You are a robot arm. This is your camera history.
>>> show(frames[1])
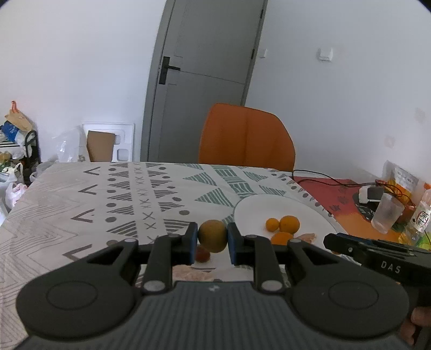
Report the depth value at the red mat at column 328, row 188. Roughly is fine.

approx. 63cm

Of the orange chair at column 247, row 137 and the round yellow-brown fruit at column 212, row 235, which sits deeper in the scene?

the orange chair

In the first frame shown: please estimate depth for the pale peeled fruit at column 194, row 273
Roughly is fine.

approx. 23cm

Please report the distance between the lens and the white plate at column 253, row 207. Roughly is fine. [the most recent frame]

approx. 37cm

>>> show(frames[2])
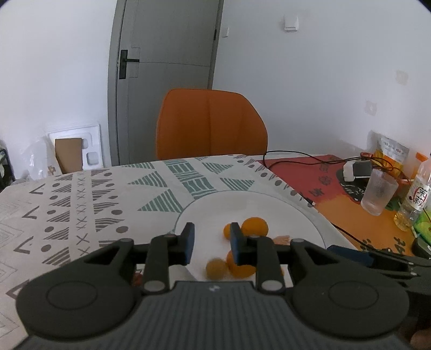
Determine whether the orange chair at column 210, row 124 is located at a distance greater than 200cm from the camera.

nope

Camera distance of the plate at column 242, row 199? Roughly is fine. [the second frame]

approx. 33cm

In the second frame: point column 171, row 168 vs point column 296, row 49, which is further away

point column 296, row 49

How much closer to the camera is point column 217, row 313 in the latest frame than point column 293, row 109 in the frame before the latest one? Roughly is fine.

118cm

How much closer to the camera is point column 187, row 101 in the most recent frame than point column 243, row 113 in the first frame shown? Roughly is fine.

15cm

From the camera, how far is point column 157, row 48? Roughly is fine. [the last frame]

approx. 128cm

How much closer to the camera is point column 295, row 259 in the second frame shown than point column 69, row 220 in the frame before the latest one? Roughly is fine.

18cm

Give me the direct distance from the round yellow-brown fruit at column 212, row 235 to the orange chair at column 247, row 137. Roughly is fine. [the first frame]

approx. 80cm

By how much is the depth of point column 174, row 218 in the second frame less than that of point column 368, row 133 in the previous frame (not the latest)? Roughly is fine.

43cm

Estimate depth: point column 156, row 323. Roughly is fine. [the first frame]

approx. 4cm

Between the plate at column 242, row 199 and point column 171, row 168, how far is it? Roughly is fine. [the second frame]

approx. 20cm

